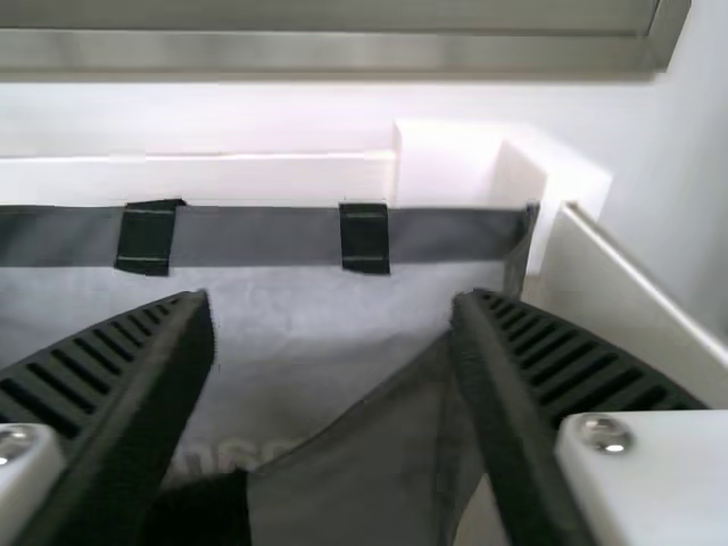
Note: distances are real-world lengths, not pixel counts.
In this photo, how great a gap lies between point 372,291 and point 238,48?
27.3cm

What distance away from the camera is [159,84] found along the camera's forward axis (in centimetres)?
40.4

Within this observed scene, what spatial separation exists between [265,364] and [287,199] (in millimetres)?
108

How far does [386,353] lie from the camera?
0.906 ft

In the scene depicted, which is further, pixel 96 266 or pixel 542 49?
pixel 542 49

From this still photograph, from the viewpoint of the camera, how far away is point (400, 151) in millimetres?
272

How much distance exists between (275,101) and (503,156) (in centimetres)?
25.2

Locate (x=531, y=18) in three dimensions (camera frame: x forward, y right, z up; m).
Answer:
(0.416, 0.157, 0.238)

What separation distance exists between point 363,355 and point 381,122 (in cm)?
27.1

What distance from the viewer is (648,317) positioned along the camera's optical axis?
0.172m

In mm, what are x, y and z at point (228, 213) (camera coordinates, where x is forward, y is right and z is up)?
(240, -73, 32)

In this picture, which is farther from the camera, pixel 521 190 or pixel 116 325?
pixel 521 190

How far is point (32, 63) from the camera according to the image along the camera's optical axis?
14.72 inches

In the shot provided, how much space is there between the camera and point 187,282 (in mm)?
253

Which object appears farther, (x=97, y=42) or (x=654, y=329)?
(x=97, y=42)

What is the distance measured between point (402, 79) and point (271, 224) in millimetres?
271

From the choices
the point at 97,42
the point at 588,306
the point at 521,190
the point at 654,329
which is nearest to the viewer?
the point at 654,329

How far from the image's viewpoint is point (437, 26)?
16.12 inches

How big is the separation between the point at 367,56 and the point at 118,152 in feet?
0.843

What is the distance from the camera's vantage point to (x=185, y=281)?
0.253 meters

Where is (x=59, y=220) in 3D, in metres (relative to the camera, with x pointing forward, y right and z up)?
(0.242, -0.167, 0.029)

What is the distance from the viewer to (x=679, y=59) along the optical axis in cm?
46.9

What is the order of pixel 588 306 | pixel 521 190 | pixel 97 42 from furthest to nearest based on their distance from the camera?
pixel 97 42 → pixel 521 190 → pixel 588 306
